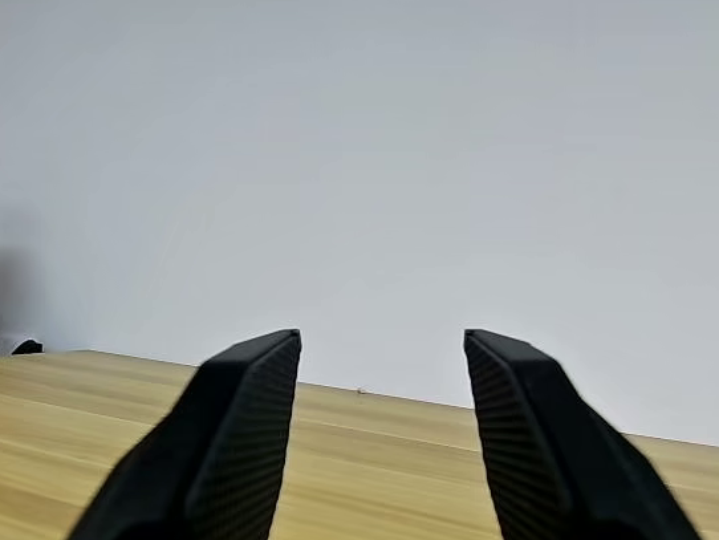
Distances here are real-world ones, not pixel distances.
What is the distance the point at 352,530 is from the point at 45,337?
1.073 meters

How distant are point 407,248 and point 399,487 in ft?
1.583

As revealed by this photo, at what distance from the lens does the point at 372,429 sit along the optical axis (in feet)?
1.925

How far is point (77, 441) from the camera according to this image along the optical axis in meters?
0.469

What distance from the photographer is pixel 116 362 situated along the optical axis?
886 mm

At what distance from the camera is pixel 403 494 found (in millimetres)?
390

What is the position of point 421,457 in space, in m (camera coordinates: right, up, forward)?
(0.078, -0.238, 0.491)

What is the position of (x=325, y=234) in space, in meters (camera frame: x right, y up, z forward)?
(-0.069, 0.073, 0.853)

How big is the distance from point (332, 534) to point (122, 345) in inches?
33.76

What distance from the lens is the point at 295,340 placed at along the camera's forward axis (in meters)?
0.096

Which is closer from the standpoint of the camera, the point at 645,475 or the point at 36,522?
the point at 645,475

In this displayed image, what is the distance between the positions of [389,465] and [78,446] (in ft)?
1.150

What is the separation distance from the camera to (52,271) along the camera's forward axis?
1057mm

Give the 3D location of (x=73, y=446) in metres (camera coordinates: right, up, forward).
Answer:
(-0.318, -0.197, 0.455)

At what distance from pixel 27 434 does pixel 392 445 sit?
43.4 centimetres

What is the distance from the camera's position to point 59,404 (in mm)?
594

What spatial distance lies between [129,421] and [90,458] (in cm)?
12.5

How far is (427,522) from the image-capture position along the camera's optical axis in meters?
0.340

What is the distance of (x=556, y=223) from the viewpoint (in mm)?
718
